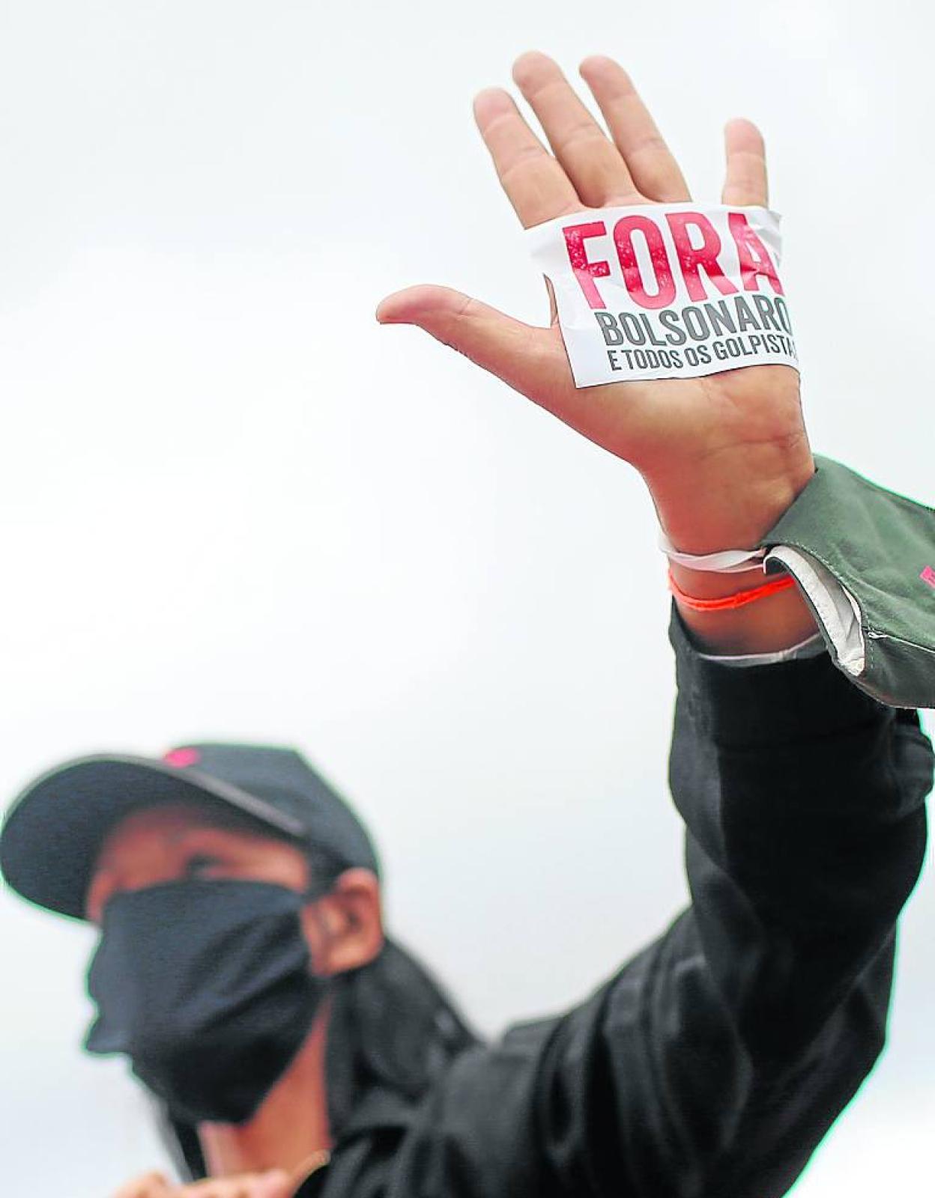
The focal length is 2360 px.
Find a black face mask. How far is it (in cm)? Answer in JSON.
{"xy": [205, 991], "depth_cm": 132.5}
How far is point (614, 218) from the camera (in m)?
0.99
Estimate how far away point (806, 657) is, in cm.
99.2
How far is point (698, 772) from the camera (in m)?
1.03
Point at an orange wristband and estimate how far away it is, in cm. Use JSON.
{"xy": [734, 598], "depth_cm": 98.9}
